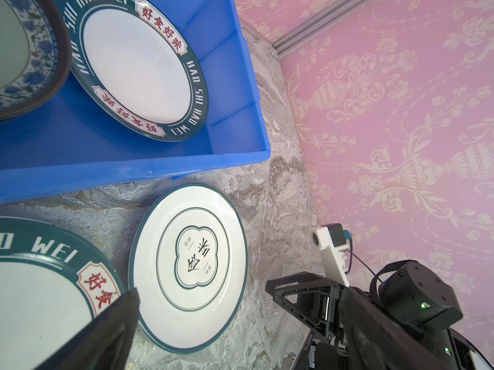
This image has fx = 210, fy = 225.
[INFO] delta to the blue-flowered plate at column 8, row 59 (gripper frame): left by 16.6 cm, up by 9.4 cm, forward by 11.2 cm
[INFO] sideways move to the teal-lettered plate at column 189, row 252: left by 6.1 cm
[INFO] the blue bin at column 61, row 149 in-plane gripper correction: left by 15.3 cm, up by 3.0 cm
